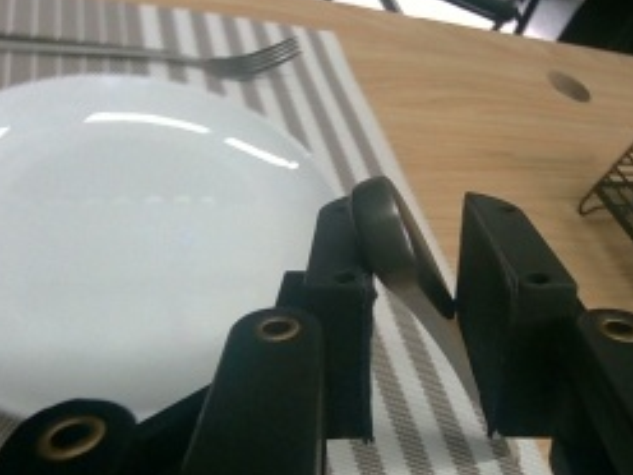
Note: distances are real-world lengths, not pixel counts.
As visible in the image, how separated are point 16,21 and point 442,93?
0.303m

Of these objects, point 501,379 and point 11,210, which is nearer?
point 501,379

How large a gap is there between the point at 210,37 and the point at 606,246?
321 millimetres

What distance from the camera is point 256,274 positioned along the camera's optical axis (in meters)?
0.276

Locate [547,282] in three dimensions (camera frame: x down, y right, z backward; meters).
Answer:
(0.006, 0.032, -0.075)

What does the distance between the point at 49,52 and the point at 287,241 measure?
0.613 ft

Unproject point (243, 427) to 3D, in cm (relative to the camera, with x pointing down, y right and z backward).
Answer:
(1.9, -0.7, -5.7)

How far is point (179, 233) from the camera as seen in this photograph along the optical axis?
280mm

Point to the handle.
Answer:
(394,241)

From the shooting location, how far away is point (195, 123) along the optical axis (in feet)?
1.058

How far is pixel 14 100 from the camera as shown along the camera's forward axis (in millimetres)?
283

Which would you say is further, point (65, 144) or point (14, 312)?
point (65, 144)

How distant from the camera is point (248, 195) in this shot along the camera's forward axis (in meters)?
0.307

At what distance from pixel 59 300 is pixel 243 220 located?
0.094 m

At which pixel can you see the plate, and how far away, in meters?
[82,226], 0.268 meters

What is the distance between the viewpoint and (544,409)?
0.258 feet

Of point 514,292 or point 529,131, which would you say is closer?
point 514,292

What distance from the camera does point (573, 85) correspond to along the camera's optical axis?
0.535m

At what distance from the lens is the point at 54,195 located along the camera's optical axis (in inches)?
10.74
